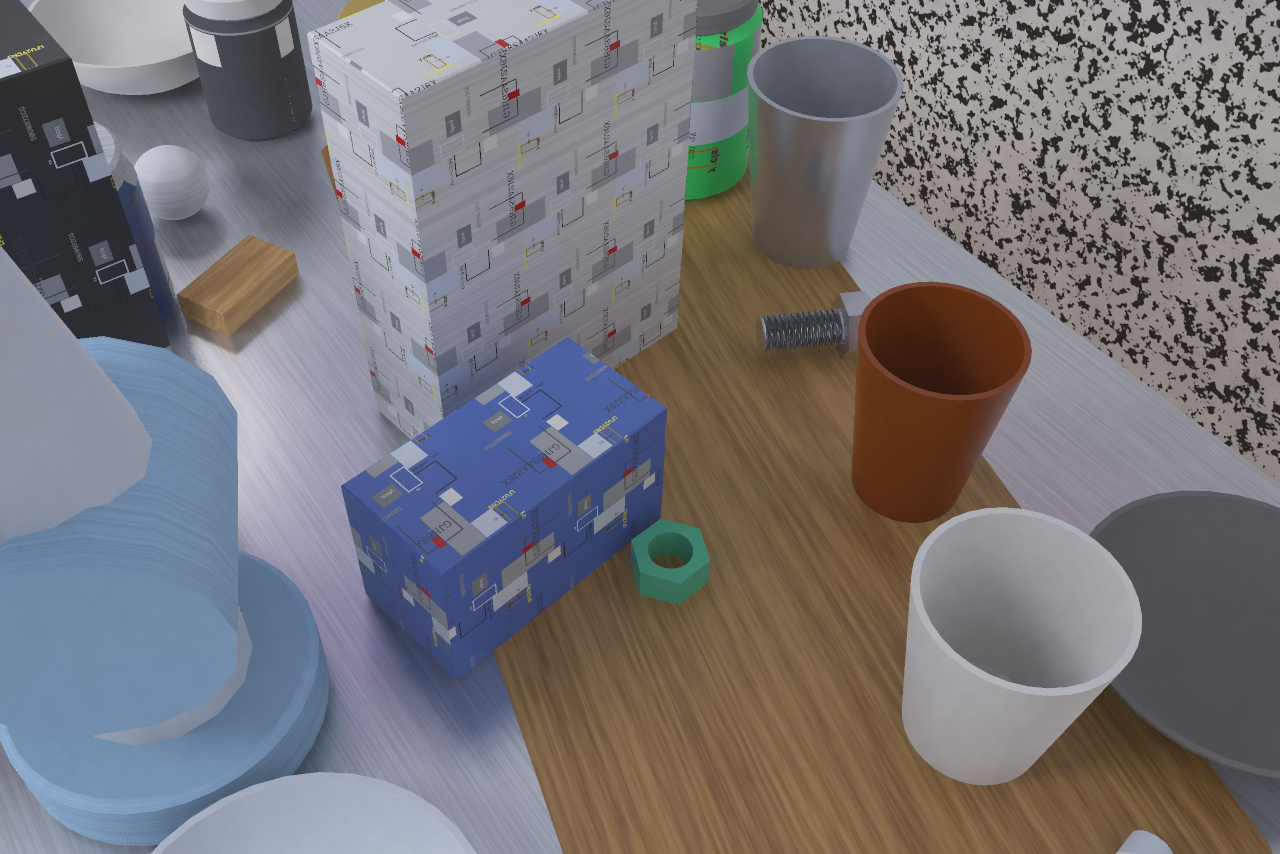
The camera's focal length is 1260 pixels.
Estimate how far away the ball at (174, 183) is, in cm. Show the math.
Physical span ≈ 4.1 cm
Edges: (162, 145), (186, 216)
Apparent span = sqrt((186 - 162)^2 + (216 - 145)^2) = 75 px
Depth = focal length * physical span / apparent span = 1260 * 4.1 / 75 = 68.9 cm
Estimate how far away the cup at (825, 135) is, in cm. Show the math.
Physical span ≈ 12.6 cm
Edges: (825, 36), (825, 266)
Apparent span = 266 - 36 = 230 px
Depth = focal length * physical span / apparent span = 1260 * 12.6 / 230 = 69.0 cm
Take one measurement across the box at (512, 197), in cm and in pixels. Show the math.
Physical span ≈ 16.6 cm
Edges: (343, 229), (686, 165)
Apparent span = sqrt((686 - 343)^2 + (229 - 165)^2) = 349 px
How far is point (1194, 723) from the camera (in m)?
0.53
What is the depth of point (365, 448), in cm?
62.7
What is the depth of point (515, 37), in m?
0.49
